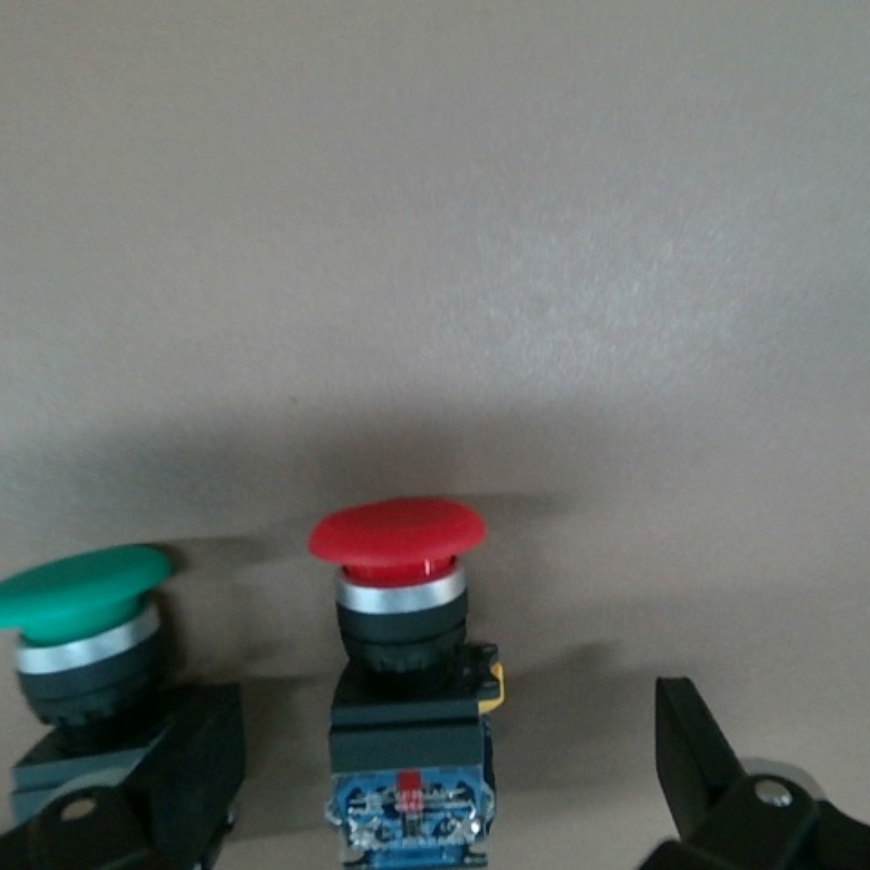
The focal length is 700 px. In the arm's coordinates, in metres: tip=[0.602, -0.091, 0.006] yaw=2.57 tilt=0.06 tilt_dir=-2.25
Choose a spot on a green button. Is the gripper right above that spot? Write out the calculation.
Green button: pixel (71, 588)
Spot straight below the gripper: (449, 693)
Offset right in the image ≈ -0.081 m
Offset up in the image ≈ 0.029 m
Image right, in the arm's axes = (cos(yaw), sin(yaw)) = (cos(2.57), sin(2.57)) = (-0.841, 0.541)
Image up, in the arm's axes = (-sin(yaw), cos(yaw)) = (-0.541, -0.841)
Move = offset right * image right + offset up * image up = -0.081 * (-0.841, 0.541) + 0.029 * (-0.541, -0.841) = (0.052, -0.068) m
New position = tip + move = (0.602, -0.091) + (0.052, -0.068) = (0.654, -0.159) m
Length of the move = sqrt(0.052^2 + (-0.068)^2) = 0.086 m
Lined up (within 0.02 m)? 0.086 >= 0.02, so no
